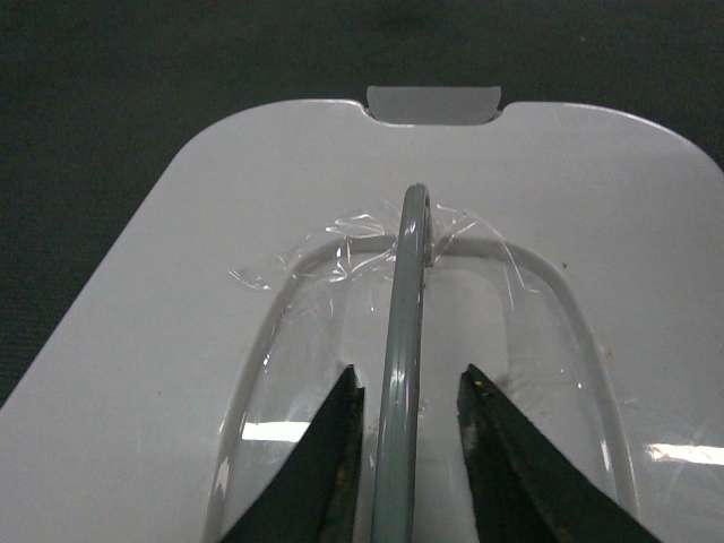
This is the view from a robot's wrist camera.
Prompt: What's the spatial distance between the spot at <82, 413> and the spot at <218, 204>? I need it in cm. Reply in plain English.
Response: The straight-line distance between the spot at <82, 413> and the spot at <218, 204> is 8.6 centimetres.

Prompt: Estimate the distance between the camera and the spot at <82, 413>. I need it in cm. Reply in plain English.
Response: The distance from the camera to the spot at <82, 413> comes out to 12.6 centimetres.

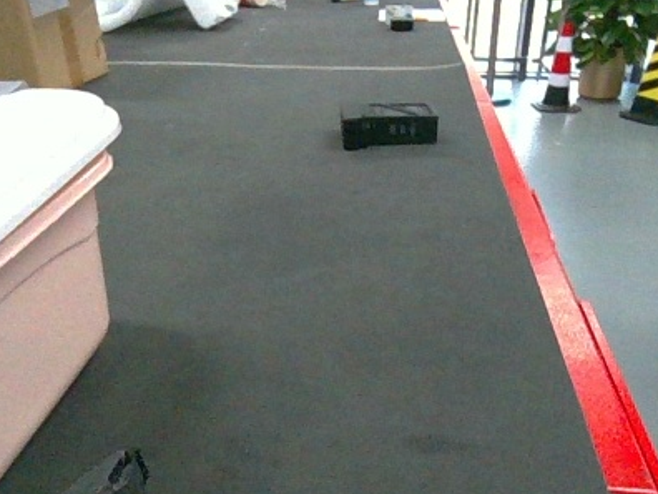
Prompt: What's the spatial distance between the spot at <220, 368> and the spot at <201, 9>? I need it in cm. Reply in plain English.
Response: The straight-line distance between the spot at <220, 368> and the spot at <201, 9> is 168.7 centimetres.

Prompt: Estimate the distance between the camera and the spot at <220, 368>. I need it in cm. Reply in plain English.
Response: The distance from the camera to the spot at <220, 368> comes out to 47.9 centimetres.

